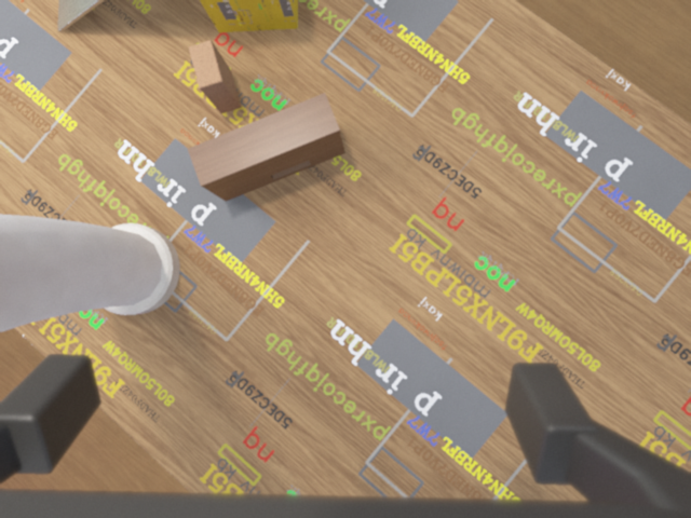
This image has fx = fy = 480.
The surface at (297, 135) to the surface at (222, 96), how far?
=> 9.9 cm.
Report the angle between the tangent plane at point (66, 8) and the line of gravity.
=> 57°.
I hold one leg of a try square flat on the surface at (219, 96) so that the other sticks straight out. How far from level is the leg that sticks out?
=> 0°.
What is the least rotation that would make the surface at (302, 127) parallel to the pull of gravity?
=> 90°.
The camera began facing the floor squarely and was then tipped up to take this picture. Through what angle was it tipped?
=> 6°.
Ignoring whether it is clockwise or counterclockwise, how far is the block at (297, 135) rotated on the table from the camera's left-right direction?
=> 21°.
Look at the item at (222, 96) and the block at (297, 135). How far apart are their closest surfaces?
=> 4.9 cm.
